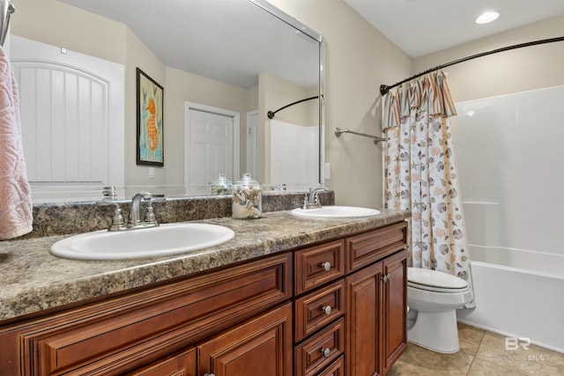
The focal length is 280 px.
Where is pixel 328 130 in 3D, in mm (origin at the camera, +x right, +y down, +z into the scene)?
(318, -394, 1906)

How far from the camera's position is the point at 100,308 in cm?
50

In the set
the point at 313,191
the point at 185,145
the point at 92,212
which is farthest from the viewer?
the point at 313,191

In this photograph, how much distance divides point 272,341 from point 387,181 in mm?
1915

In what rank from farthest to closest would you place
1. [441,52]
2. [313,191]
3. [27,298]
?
[441,52] → [313,191] → [27,298]

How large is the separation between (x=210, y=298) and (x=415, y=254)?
6.79 ft

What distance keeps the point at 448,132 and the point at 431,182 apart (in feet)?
1.29

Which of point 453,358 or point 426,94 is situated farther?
point 426,94

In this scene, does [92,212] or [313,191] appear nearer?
[92,212]

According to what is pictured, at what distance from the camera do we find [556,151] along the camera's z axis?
2197mm

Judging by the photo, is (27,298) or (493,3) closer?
(27,298)

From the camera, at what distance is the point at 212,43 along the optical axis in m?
1.31

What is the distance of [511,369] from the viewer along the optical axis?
5.26 feet

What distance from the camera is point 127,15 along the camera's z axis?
1032 millimetres

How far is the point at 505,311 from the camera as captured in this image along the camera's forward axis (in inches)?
76.9

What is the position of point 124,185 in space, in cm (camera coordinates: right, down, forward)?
(-58, -1, 103)

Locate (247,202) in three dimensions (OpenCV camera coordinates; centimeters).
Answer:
(-15, 6, 121)

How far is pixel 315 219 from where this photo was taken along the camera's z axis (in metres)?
1.21

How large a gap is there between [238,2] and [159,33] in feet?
1.54

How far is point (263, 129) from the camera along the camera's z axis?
1511 mm

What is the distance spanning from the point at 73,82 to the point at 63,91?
5cm

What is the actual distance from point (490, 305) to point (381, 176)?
124 centimetres

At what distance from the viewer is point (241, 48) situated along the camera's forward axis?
143cm
